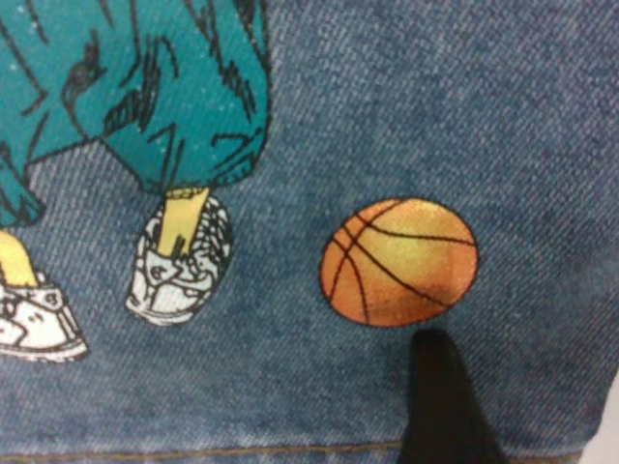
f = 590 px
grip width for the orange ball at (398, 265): 3.0 cm.
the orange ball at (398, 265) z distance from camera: 11.4 cm.
